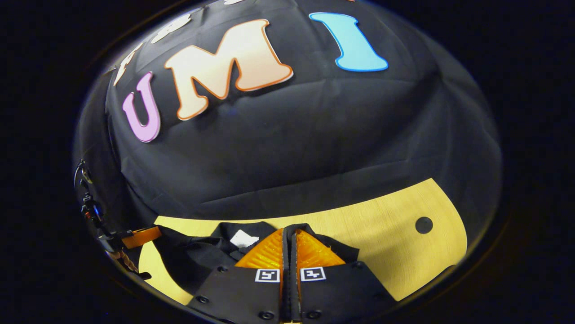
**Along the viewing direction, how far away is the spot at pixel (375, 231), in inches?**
10.0

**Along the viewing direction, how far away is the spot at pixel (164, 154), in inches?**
17.2

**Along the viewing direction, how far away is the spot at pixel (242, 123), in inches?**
15.2

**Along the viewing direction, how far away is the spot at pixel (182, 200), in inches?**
23.2

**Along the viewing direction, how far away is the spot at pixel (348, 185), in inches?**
20.3

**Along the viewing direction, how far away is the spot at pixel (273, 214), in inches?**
24.4

